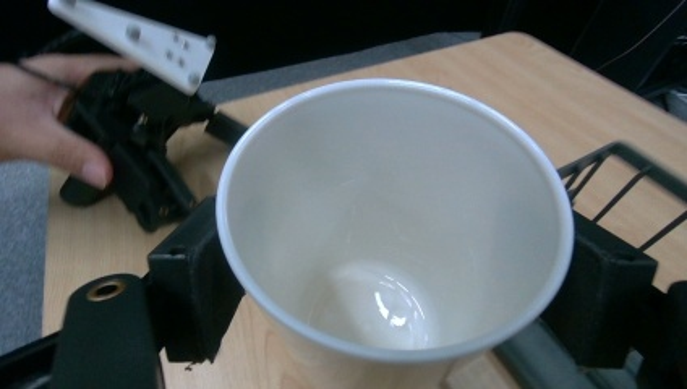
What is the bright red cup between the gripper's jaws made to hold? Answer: The cup is white, not red.
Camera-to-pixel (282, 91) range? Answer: around 39.3 cm
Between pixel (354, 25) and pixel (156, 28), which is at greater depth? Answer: pixel (354, 25)
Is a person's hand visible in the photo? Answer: Yes, at the left.
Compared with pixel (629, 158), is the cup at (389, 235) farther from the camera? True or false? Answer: false
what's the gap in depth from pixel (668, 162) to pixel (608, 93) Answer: around 7.6 cm
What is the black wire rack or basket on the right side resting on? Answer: It is resting on the wooden table.
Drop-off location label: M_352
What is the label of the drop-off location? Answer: M_352
